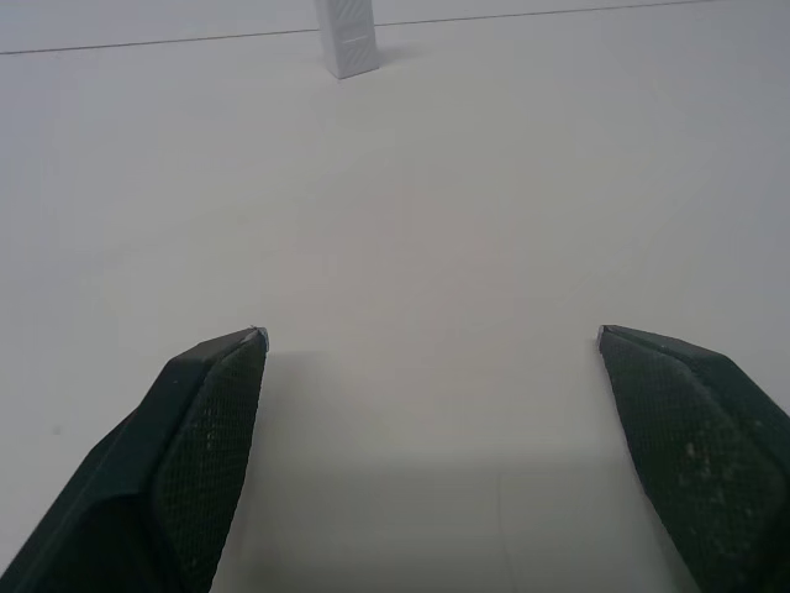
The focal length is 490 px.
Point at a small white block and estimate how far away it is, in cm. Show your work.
Position in the image: (343, 19)
Edges: (322, 40), (375, 31)
Size in pixels = sqrt((375 - 322)^2 + (40 - 31)^2) = 54 px
True size: about 2.1 cm
Depth = focal length * true size / size in pixels = 490 * 2.1 / 54 = 19.1 cm
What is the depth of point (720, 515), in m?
0.064
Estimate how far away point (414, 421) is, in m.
0.097
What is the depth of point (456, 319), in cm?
11.0
